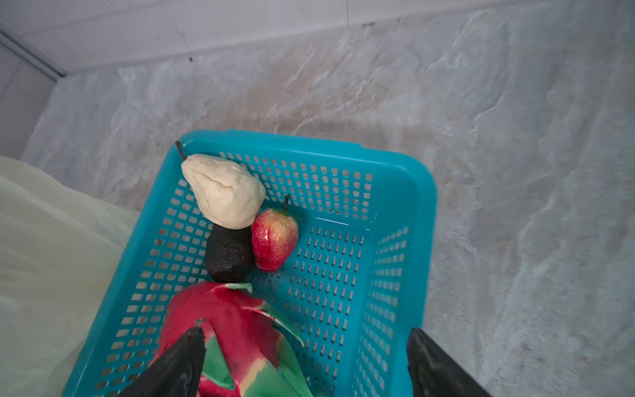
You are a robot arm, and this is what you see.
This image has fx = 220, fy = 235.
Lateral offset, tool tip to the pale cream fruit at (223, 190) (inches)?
left by 3.3 in
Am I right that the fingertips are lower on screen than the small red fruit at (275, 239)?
yes
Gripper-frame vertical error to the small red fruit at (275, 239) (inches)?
down by 1.9 in
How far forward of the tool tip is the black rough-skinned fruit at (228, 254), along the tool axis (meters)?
~0.133 m
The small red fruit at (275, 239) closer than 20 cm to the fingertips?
yes
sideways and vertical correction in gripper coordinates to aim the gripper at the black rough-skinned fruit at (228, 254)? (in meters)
left by 0.090 m / down by 0.063 m
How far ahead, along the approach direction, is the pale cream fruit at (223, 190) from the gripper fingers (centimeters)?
~13.7 cm
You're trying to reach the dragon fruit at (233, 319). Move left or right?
left
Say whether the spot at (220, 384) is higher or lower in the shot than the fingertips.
lower
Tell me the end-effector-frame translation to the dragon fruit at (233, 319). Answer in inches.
left by 2.6 in / down by 3.1 in / forward by 2.7 in
